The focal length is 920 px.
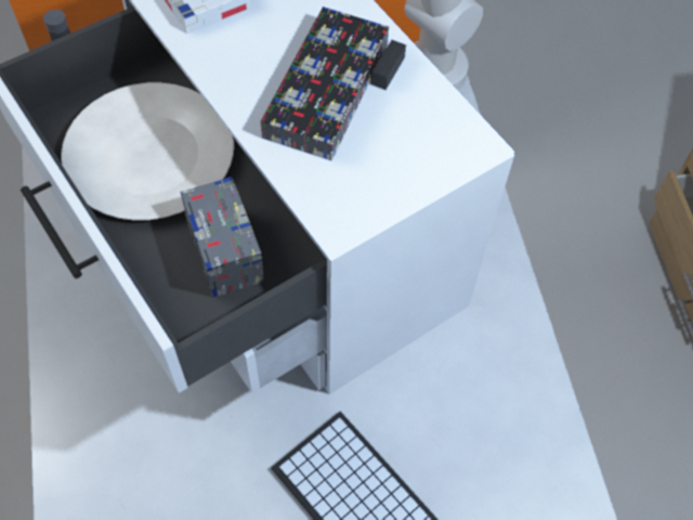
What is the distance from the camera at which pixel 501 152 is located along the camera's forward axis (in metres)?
1.102

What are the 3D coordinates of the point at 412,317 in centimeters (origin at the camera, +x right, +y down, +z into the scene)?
(9.5, 8.4, 133.0)

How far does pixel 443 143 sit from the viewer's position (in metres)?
1.106

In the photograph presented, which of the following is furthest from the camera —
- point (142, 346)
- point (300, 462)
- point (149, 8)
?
point (142, 346)

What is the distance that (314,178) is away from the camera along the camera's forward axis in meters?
1.077

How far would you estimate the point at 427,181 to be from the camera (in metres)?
1.078

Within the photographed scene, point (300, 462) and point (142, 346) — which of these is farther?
point (142, 346)

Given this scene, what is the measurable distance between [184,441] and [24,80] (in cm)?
54.5

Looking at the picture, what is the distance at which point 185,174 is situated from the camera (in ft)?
4.023

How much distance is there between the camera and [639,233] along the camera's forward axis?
2566 millimetres

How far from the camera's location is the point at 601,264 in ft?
8.244

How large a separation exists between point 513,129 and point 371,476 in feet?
5.485

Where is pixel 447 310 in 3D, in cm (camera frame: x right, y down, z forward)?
(15.5, 7.7, 140.1)

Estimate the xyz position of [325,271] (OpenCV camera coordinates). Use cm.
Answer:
(-2.4, 1.3, 106.7)

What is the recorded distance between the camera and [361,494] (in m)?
1.281

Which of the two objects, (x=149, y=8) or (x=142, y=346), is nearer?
(x=149, y=8)

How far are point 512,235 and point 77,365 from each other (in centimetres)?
72.0

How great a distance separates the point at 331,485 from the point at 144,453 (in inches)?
10.78

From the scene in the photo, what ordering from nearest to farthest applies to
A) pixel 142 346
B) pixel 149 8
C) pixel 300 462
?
pixel 149 8
pixel 300 462
pixel 142 346

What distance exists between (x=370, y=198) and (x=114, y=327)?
552mm

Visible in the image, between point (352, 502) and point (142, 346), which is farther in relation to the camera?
point (142, 346)

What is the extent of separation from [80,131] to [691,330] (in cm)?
168.1

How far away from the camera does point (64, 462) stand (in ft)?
4.310
